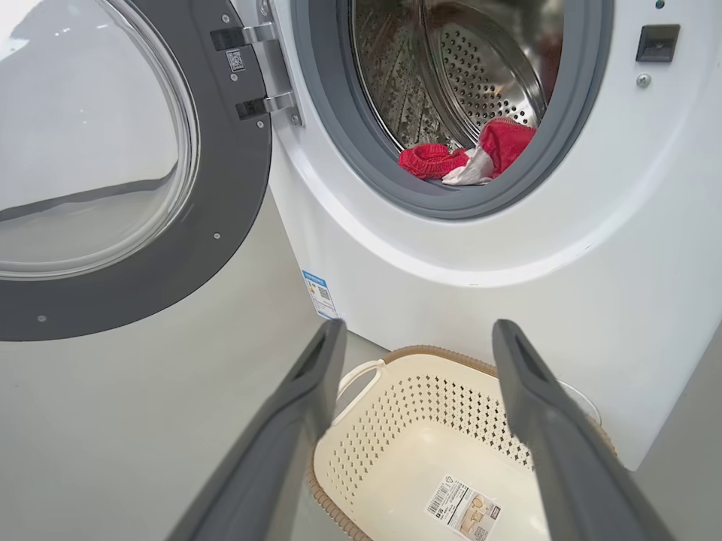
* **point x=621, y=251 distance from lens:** 11.3 in
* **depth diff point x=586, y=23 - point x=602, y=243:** -1.8 in
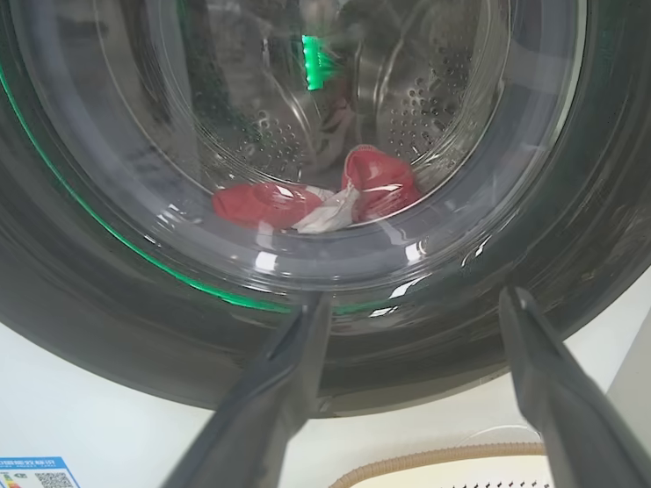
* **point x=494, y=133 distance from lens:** 12.4 in
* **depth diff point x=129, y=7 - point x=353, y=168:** -3.9 in
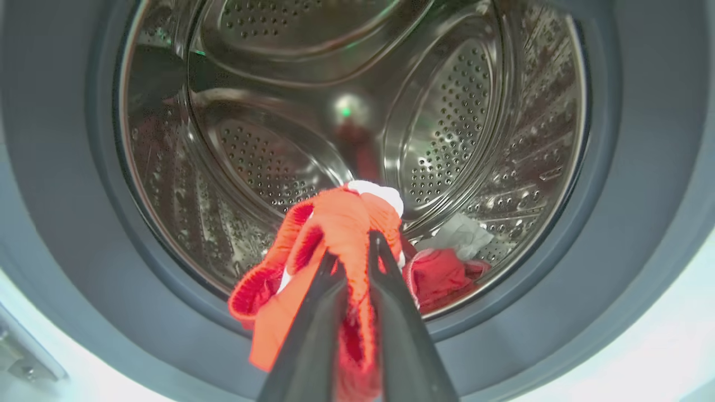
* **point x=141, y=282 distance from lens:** 7.2 in
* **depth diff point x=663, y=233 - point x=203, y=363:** -2.7 in
